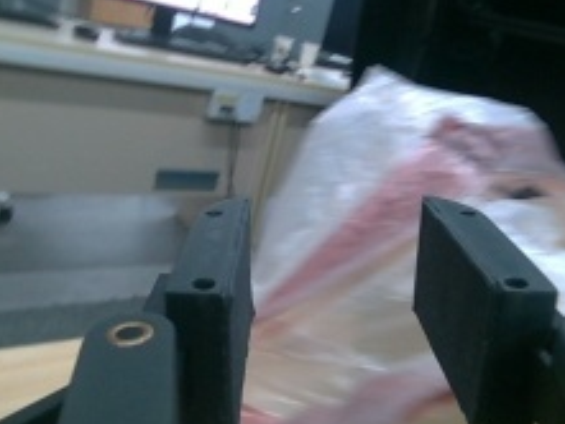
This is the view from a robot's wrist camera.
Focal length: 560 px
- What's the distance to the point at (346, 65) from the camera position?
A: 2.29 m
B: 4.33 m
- A
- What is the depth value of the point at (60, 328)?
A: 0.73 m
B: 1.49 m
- B
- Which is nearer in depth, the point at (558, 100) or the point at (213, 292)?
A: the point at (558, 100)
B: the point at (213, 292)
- B
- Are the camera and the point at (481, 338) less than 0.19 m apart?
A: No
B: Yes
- B
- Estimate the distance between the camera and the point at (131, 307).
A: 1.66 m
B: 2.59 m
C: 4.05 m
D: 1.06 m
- A
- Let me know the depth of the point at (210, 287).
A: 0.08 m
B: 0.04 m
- A
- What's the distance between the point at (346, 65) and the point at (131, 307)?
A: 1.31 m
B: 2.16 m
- A
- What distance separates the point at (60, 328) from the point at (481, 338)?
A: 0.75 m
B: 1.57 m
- B
